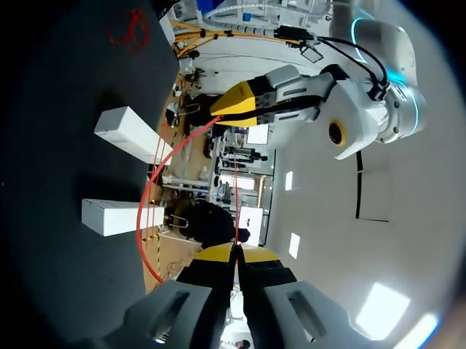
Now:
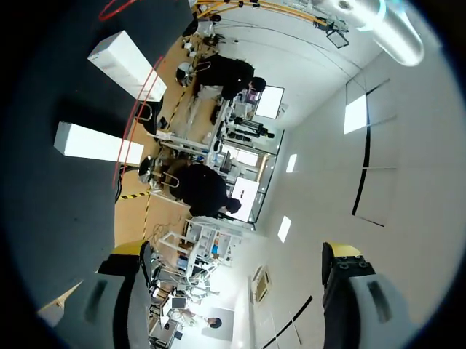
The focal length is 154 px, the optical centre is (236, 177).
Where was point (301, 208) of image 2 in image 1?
[306, 222]
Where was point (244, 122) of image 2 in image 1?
[236, 150]
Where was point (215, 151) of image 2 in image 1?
[216, 187]
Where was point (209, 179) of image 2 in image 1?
[215, 215]
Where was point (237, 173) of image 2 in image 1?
[238, 201]
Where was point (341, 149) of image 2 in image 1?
[334, 158]
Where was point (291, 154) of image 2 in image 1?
[287, 172]
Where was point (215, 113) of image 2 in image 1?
[207, 146]
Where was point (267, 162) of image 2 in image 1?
[264, 183]
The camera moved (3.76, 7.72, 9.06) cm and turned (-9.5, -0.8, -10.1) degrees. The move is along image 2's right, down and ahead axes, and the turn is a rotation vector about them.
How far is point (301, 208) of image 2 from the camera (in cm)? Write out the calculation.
In image 1: (306, 222)
Lens distortion: too large to triangulate
Estimated depth ≈ 308.1 cm
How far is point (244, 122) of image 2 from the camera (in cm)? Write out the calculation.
In image 1: (236, 150)
Lens distortion: small
Without the rotation = (236, 150) rotated by (9.5, 0.8, 10.1) degrees = (245, 123)
Parallax in x = 245 - 244 = 1 px, too small to triangulate
Estimated depth ≈ 392.4 cm
